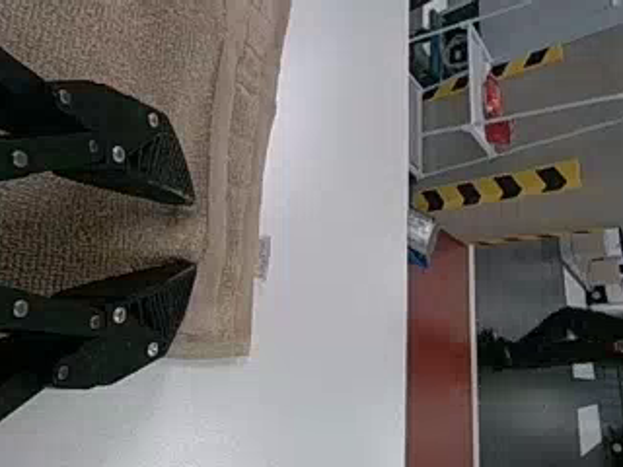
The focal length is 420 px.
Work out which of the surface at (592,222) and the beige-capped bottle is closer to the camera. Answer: I can't see the beige-capped bottle here.
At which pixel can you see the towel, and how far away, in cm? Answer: (238,176), 24.2 centimetres
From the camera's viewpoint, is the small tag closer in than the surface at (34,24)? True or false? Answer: false
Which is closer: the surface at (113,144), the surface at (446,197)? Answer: The surface at (113,144) is the nearer one.
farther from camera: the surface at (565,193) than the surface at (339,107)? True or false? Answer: true
